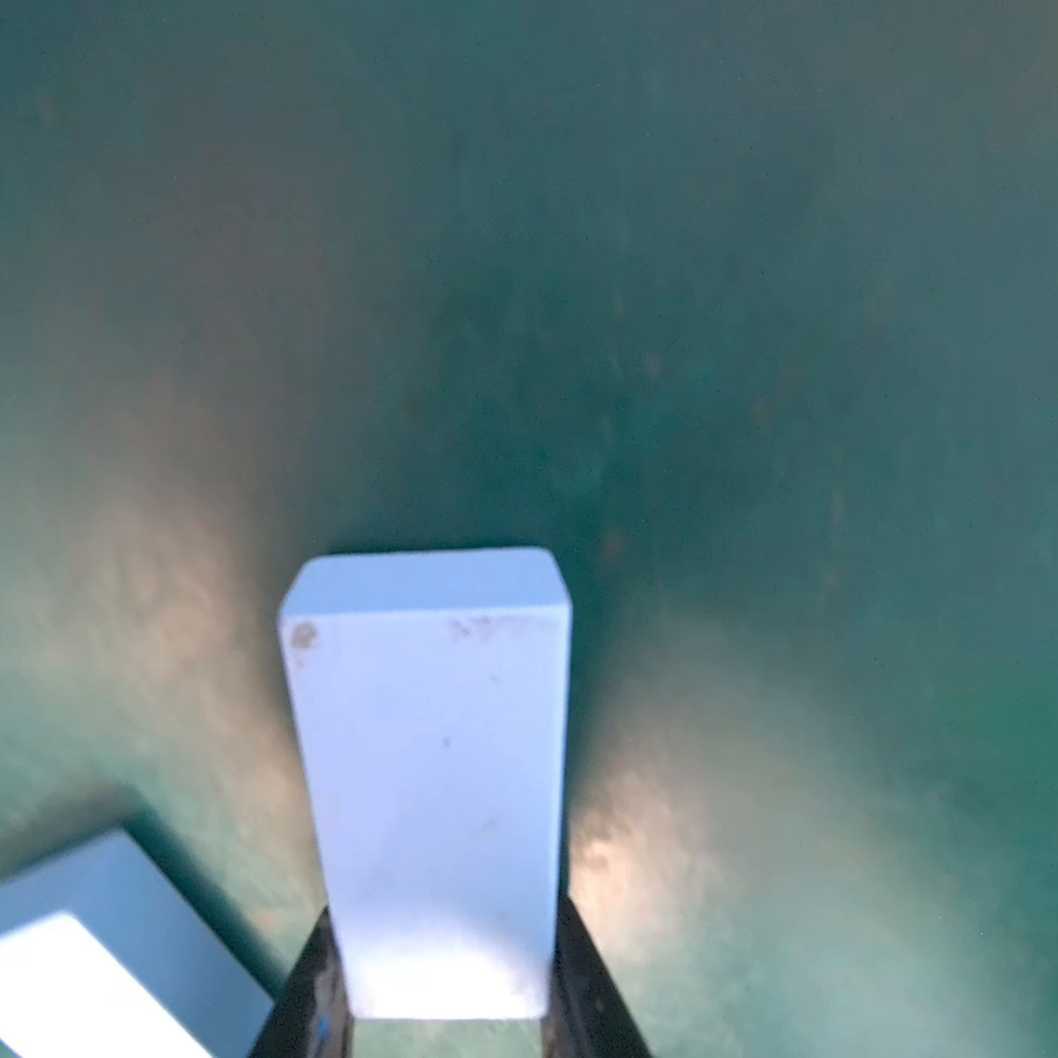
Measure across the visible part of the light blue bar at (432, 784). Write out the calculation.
Actual size ≈ 2.8 cm
Edges: (308, 786), (564, 783)
Apparent size = √((564 − 308)² + (786 − 783)²) = 256 px
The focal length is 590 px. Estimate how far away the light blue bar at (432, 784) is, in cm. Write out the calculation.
Distance = focal length × actual size / apparent size = 590 × 2.8 / 256 = 6.5 cm
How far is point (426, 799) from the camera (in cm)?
6.5
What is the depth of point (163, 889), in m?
0.094
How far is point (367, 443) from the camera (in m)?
0.067
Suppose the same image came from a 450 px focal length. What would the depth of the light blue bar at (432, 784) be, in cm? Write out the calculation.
Distance = focal length × actual size / apparent size = 450 × 2.8 / 256 = 4.9 cm
